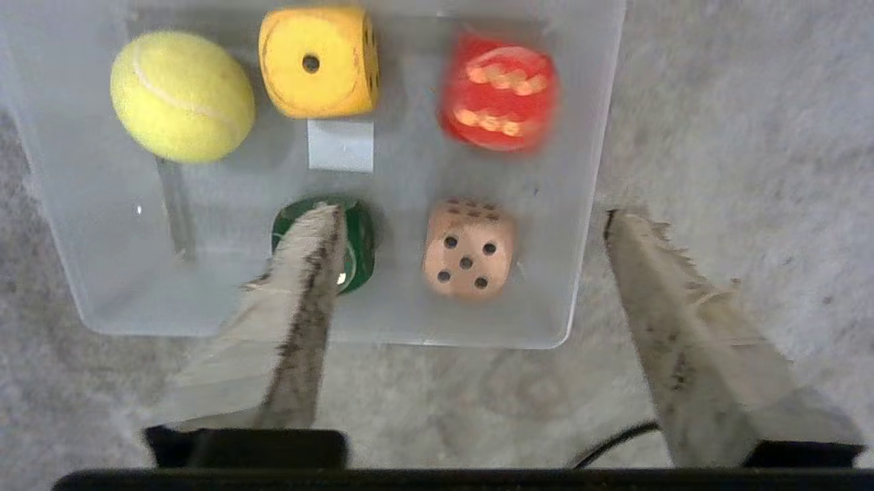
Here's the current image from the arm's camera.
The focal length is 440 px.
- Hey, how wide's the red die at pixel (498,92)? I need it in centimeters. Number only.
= 6
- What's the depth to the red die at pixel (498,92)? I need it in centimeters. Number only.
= 22
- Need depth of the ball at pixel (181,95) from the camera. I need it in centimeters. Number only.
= 22
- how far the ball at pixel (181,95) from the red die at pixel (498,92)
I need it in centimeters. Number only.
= 16
